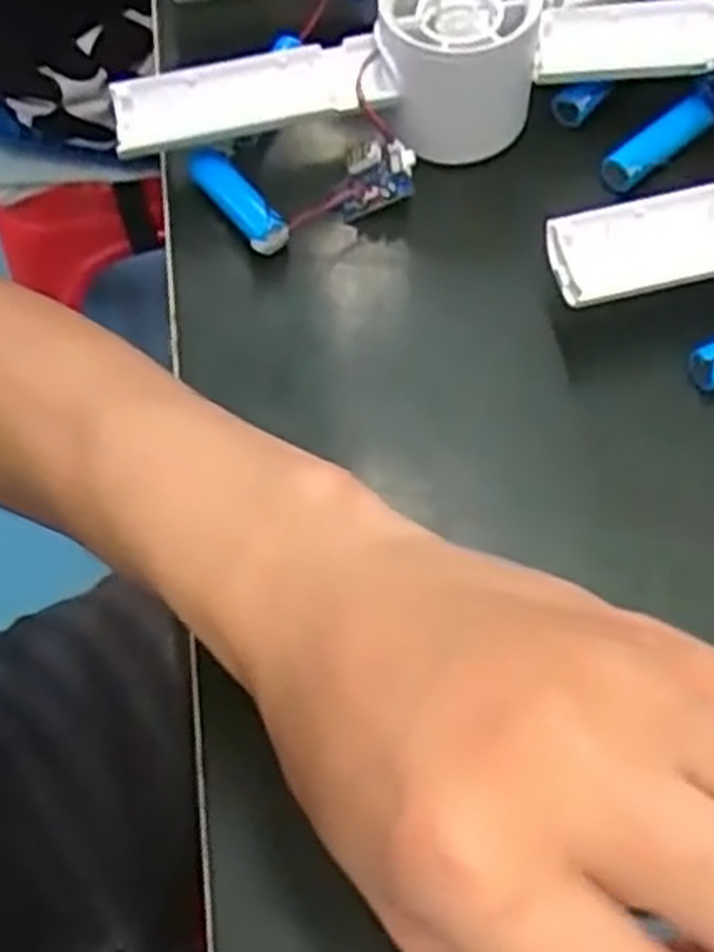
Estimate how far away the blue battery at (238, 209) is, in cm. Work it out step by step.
Edges: (195, 151), (281, 249)
Real size ≈ 4.9 cm
Size in the image = √((281 - 195)² + (249 - 151)²) = 130 px
Focal length ≈ 1060 px
Depth = focal length · real size / size in the image = 1060 · 4.9 / 130 = 40.0 cm
